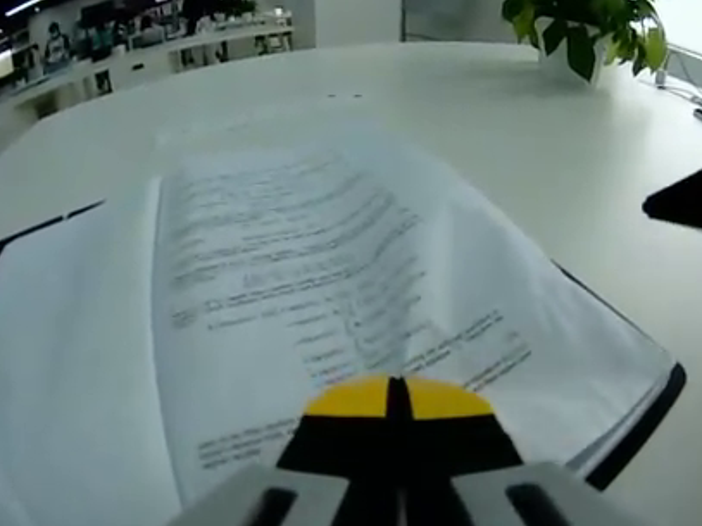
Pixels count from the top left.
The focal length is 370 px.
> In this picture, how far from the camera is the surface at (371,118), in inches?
~14.6 inches
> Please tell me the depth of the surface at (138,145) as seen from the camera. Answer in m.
~0.365 metres
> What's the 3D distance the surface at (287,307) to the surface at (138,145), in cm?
~34.6 centimetres
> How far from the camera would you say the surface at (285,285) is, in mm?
~164 millimetres
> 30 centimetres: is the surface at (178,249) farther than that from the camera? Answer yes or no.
no
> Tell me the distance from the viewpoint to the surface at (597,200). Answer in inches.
~8.8 inches
